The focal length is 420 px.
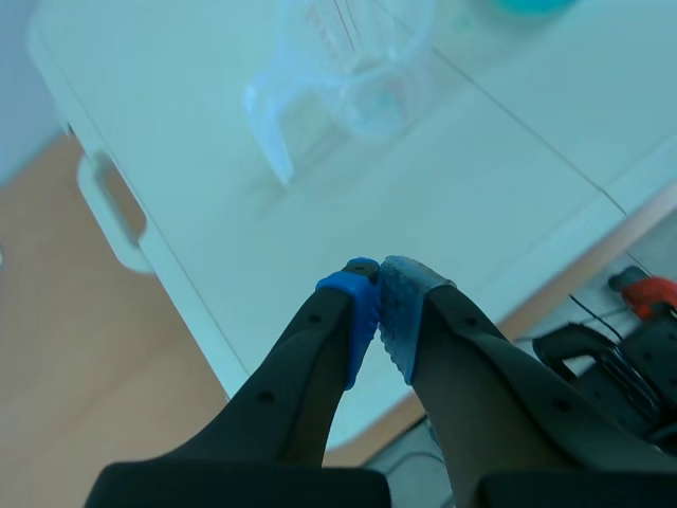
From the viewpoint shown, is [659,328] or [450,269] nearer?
[450,269]

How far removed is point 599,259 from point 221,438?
28.6cm

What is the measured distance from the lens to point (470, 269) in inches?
10.66

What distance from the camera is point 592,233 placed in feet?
0.84

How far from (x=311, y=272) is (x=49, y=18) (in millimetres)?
408

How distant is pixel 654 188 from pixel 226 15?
1.207 ft

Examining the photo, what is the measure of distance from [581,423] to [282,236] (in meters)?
0.26

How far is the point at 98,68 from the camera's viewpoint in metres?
0.40

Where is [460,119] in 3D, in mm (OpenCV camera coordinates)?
(84, -102, 295)

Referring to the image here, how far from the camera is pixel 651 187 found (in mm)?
251

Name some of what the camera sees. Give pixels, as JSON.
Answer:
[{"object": "clear beaker", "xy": [349, 66]}]

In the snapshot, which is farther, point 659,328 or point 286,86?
point 659,328

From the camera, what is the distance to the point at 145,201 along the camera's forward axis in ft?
1.14

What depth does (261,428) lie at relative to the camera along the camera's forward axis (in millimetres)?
64

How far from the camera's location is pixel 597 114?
0.27 m

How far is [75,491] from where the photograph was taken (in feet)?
1.76

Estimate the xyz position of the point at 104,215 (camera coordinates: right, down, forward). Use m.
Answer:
(-0.212, -0.042, 0.367)

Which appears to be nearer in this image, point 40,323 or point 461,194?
point 461,194
